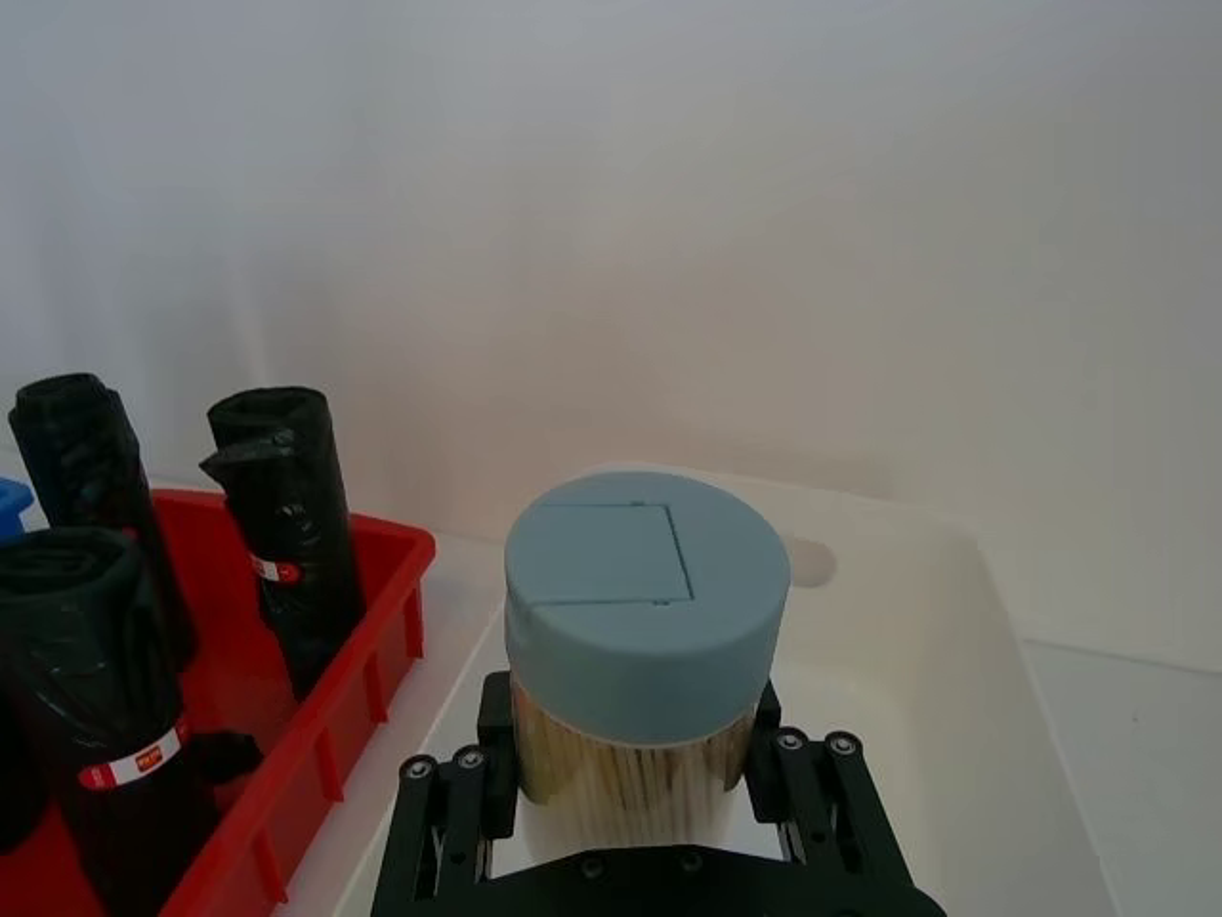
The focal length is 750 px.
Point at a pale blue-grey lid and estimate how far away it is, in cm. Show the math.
Location: (646, 577)
Endpoints: (506, 608), (781, 608)
Apparent span = 781 - 506 = 275 px
True span: about 4.1 cm
Depth = focal length * true span / apparent span = 750 * 4.1 / 275 = 11.2 cm
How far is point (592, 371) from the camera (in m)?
0.434
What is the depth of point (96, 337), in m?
0.503
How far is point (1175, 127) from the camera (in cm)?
31.6
